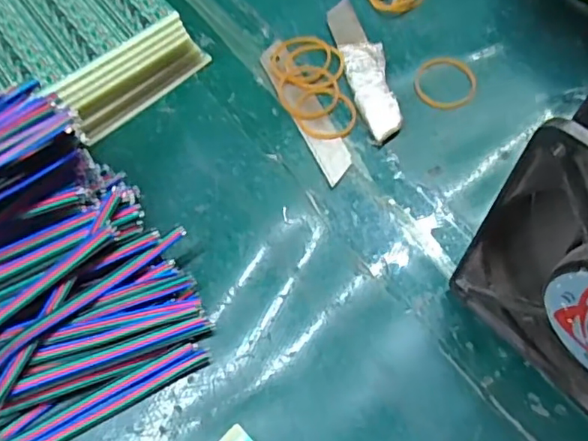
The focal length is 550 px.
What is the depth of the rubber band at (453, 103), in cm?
29.5
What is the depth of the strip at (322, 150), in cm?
29.2
